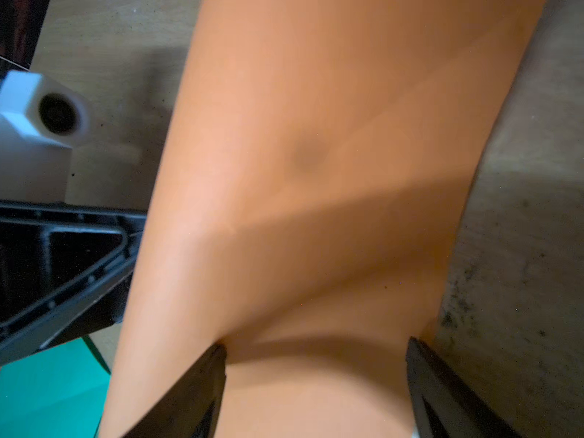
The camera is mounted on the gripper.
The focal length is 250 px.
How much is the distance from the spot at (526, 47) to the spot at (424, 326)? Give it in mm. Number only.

106

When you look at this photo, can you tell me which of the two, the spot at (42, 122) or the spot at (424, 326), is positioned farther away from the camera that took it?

spot at (42, 122)

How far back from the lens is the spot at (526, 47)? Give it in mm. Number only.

86

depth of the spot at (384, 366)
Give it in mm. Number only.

90

